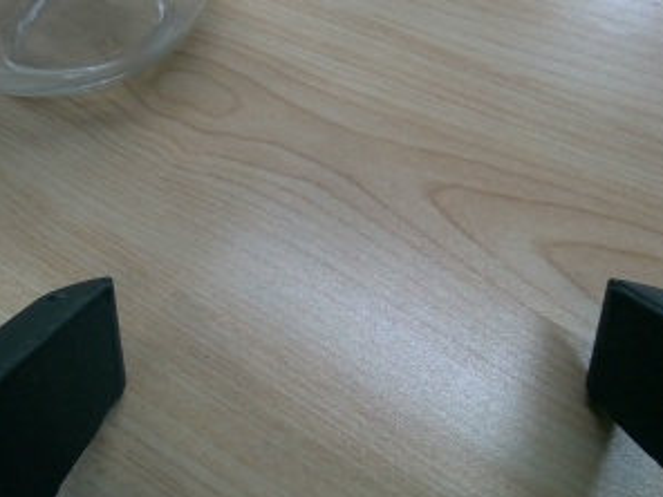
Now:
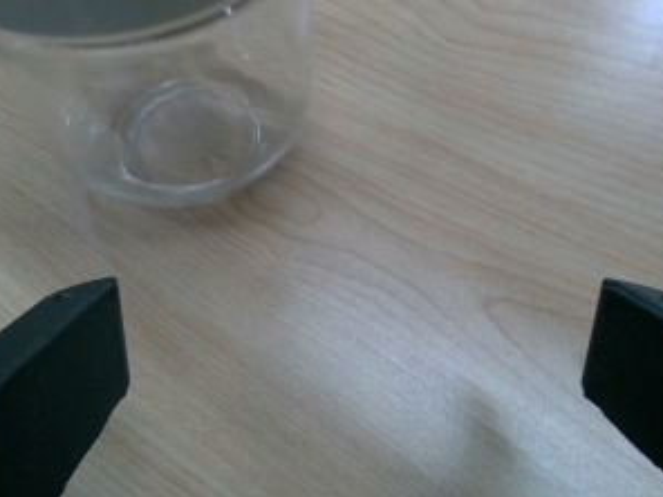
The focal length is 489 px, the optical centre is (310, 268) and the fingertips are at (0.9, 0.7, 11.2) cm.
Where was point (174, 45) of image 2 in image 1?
out of view
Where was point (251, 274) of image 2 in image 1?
[156, 173]
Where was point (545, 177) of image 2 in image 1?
[498, 54]
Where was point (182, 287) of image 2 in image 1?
[73, 192]
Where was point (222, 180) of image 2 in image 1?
[118, 62]
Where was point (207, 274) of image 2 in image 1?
[103, 176]
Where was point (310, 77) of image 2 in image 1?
out of view
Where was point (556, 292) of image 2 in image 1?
[513, 175]
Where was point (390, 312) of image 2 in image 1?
[320, 206]
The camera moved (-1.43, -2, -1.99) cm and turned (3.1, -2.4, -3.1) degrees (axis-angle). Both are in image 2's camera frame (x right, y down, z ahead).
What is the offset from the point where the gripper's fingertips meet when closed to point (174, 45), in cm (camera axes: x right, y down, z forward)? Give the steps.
Same point in image 1: out of view, so can't triangulate
Depth ~ 16.3 cm
Right of the camera = (x - centre x) * depth / focal length = (174 - 310) * 16.3 / 489 = -4.5 cm
Down from the camera = (y - centre y) * depth / focal length = (45 - 268) * 16.3 / 489 = -7.4 cm
From the fingertips = (right, down, depth) - fingertips = (-4.5, -7.4, 16.3) - (0.9, 0.7, 11.2) = (-5.4, -8.1, 5.1) cm
Between the fingers? no
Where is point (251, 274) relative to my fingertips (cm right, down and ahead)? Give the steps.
Same point in image 1: (156, 173)
Lens distortion: small
Corrected for the turn = (156, 173) rotated by (-3.1, 2.4, 3.1) degrees = (184, 194)
Disparity in y = 194 - 274 = -80 px
Pixels from centre = 194 - 268 = -74 px
Depth = (focal length * move down - pixels from centre * move ahead) / disparity = (489 * (-2) - (-74) * (-1.99)) / (-80) = (-978 - 147.26) / (-80) = -1125.26 / (-80) = 14.1 cm
Right of the camera = (x - centre x) * depth / focal length = (251 - 310) * 14.1 / 489 = -1.7 cm
Down from the camera = (y - centre y) * depth / focal length = (274 - 268) * 14.1 / 489 = 0.2 cm
From the fingertips = (right, down, depth) - fingertips = (-1.7, 0.2, 14.1) - (0.9, 0.7, 11.2) = (-2.6, -0.5, 2.9) cm
Between the fingers? no
